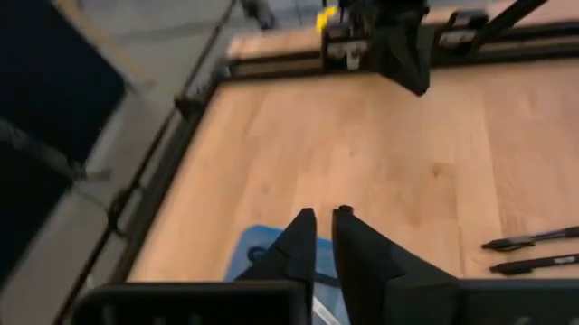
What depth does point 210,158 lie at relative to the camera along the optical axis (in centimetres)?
59.5

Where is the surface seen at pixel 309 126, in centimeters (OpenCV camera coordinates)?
(3.5, -7.5, 56.9)

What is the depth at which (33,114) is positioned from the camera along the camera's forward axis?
1756 millimetres

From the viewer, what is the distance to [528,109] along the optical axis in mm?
458

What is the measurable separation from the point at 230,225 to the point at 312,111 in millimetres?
273

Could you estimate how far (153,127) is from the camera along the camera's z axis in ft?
6.742

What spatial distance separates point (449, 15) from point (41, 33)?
228.2cm

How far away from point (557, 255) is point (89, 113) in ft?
8.334

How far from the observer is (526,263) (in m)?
0.344

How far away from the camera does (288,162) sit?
21.00 inches

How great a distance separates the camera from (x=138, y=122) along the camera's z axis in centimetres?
214.3

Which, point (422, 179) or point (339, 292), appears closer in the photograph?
point (339, 292)

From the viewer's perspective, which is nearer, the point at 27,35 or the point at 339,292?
the point at 339,292

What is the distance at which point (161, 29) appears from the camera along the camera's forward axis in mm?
2957

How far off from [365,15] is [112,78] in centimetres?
245.8

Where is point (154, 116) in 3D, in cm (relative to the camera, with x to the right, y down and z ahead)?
(-100.4, -35.5, 212.5)

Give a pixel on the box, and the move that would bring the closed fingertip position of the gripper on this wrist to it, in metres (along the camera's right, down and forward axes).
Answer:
(260, 242), offset (-0.056, 0.092, 0.313)

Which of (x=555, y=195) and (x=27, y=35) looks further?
(x=27, y=35)
